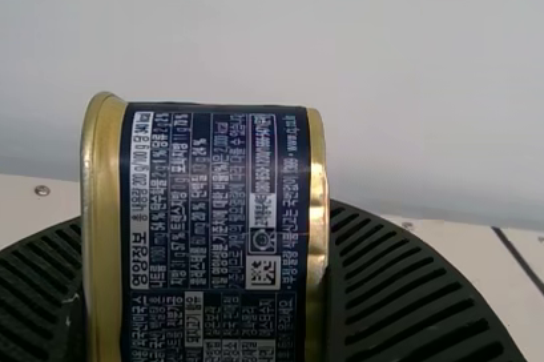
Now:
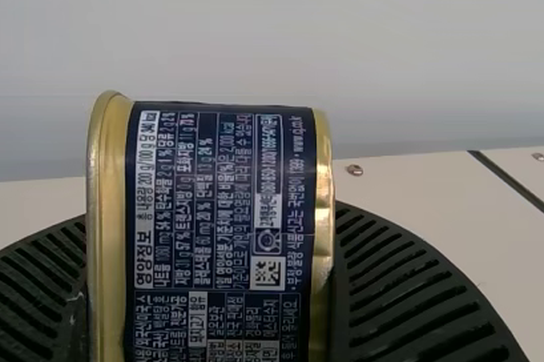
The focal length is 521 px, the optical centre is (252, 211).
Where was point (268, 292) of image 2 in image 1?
moved
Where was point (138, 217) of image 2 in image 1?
moved
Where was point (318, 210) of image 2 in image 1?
moved
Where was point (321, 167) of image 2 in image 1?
moved
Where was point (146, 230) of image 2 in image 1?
moved
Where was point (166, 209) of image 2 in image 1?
moved
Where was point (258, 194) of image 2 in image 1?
moved
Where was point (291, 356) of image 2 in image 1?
moved
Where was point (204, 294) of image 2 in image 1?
moved
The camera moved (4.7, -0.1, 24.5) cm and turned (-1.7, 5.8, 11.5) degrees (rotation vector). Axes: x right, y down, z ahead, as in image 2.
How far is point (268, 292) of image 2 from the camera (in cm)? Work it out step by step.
Match in image 1: it moved, so can't triangulate
Estimated depth: about 10.1 cm
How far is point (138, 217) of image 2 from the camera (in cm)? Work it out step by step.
Match in image 1: it moved, so can't triangulate
Estimated depth: about 9.8 cm
